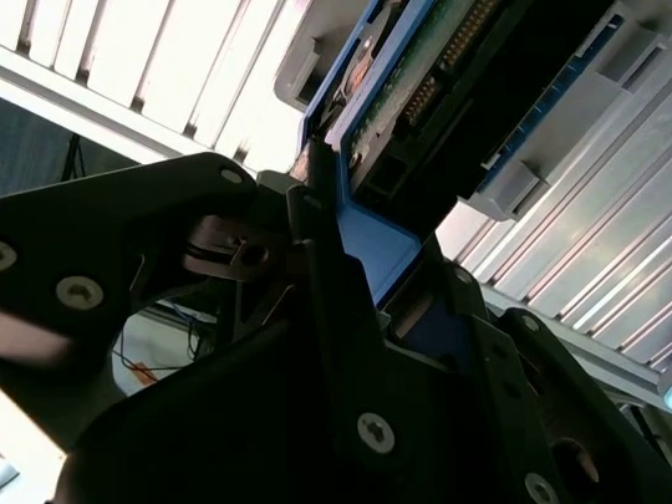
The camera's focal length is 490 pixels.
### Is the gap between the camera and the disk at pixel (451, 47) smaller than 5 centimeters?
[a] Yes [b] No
[b] No

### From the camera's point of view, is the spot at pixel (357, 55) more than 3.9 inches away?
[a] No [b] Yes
[b] Yes

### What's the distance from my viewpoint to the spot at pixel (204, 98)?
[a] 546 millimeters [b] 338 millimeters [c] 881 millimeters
[b] 338 millimeters

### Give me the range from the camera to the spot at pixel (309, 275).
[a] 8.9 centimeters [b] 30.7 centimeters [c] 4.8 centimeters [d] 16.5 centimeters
[a] 8.9 centimeters

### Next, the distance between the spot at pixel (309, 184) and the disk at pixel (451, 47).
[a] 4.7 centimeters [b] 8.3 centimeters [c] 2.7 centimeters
[a] 4.7 centimeters

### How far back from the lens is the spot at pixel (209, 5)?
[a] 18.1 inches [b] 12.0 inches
[b] 12.0 inches

